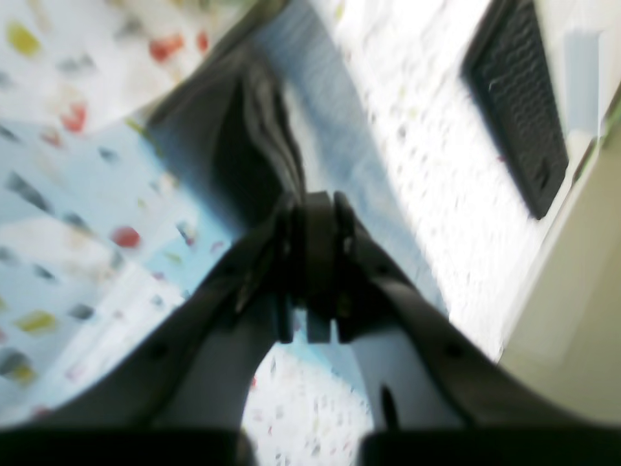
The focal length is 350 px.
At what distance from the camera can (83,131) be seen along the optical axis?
17.2 cm

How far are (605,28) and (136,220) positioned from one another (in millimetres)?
806

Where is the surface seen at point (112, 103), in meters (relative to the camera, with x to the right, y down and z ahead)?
(-0.099, -0.065, 0.176)

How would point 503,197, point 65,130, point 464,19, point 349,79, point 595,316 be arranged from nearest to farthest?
point 65,130 → point 349,79 → point 464,19 → point 503,197 → point 595,316

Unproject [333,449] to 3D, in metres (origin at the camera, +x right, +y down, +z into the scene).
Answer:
(0.025, 0.238, 0.382)

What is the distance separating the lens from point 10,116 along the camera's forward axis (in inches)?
6.02

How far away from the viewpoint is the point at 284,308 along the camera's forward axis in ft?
0.35

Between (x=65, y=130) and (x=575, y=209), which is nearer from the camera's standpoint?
(x=65, y=130)

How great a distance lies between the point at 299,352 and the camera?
31.2 centimetres

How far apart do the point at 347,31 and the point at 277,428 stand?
0.33m

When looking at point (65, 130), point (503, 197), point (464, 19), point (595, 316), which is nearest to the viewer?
point (65, 130)

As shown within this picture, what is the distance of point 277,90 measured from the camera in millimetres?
221

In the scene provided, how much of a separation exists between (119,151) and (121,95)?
0.03 meters

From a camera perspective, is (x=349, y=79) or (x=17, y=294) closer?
(x=17, y=294)

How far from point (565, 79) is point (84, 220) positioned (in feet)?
2.19

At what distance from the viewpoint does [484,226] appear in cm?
50.4

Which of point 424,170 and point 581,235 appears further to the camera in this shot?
point 581,235

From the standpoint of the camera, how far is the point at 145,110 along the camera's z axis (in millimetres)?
186

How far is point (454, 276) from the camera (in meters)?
0.48

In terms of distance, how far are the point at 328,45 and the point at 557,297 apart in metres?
0.76

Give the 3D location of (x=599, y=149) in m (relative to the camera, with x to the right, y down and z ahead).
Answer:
(0.670, -0.194, 0.810)

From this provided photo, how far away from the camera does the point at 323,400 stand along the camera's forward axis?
34.8cm

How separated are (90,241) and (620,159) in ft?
3.39
